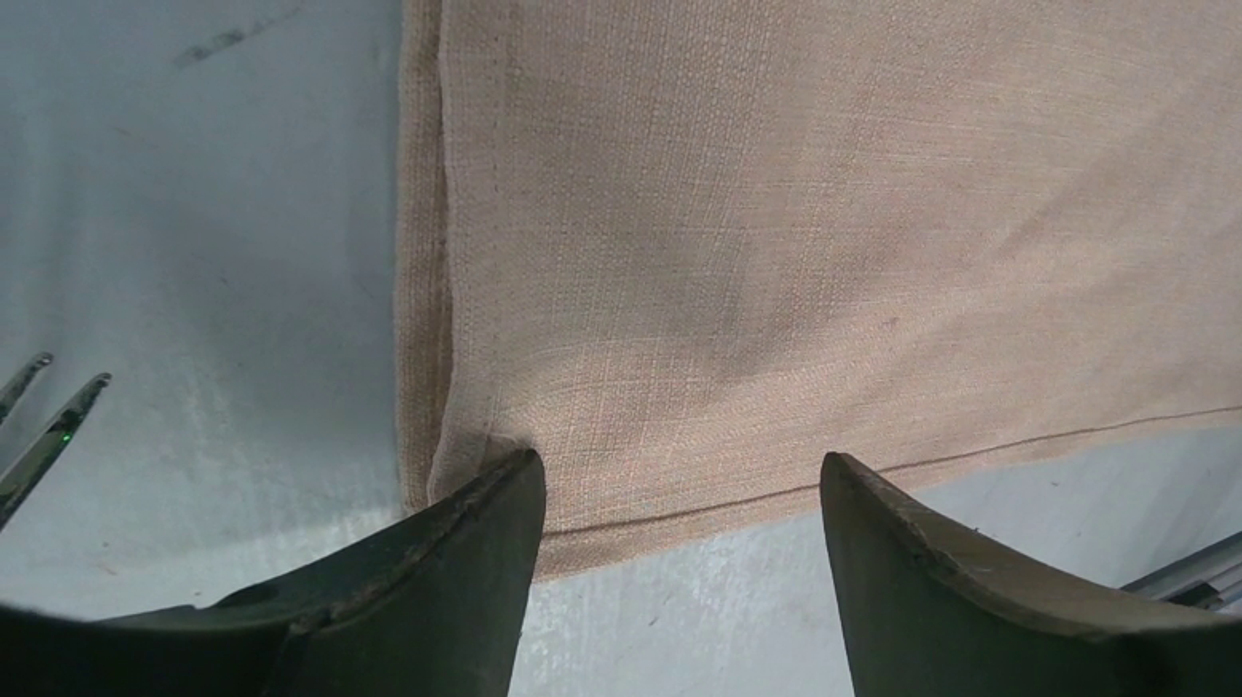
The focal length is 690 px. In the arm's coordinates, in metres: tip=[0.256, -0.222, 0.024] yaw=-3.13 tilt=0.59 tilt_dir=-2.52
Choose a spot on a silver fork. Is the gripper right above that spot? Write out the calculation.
Silver fork: pixel (26, 471)
Going straight down, the gripper lands at: (642, 431)
Error right in the picture ≈ -0.105 m
Error up in the picture ≈ 0.026 m (measured parallel to the ground, though from here the point appears below the landing spot)
Picture right, in the arm's axes = (cos(yaw), sin(yaw)) = (cos(-3.13), sin(-3.13)) = (-1.000, -0.012)
Picture up, in the arm's axes = (-sin(yaw), cos(yaw)) = (0.012, -1.000)
Move = error right × picture right + error up × picture up = -0.105 × (-1.000, -0.012) + 0.026 × (0.012, -1.000) = (0.105, -0.025) m
Target = tip + move = (0.256, -0.222) + (0.105, -0.025) = (0.361, -0.247) m
Length of the move = √(0.105² + (-0.025)²) = 0.108 m
Lined up (within 0.02 m)? 0.108 ≥ 0.02, so no
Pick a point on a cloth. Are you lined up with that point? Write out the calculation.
Cloth: pixel (923, 235)
Going straight down, the gripper lands at: (642, 431)
Error right in the picture ≈ 0.081 m
Error up in the picture ≈ 0.034 m
Picture right, in the arm's axes = (cos(yaw), sin(yaw)) = (cos(-3.13), sin(-3.13)) = (-1.000, -0.012)
Picture up, in the arm's axes = (-sin(yaw), cos(yaw)) = (0.012, -1.000)
Move = error right × picture right + error up × picture up = 0.081 × (-1.000, -0.012) + 0.034 × (0.012, -1.000) = (-0.081, -0.035) m
Target = tip + move = (0.256, -0.222) + (-0.081, -0.035) = (0.175, -0.257) m
Length of the move = √((-0.081)² + (-0.035)²) = 0.088 m
Lined up (within 0.02 m)? 0.088 ≥ 0.02, so no
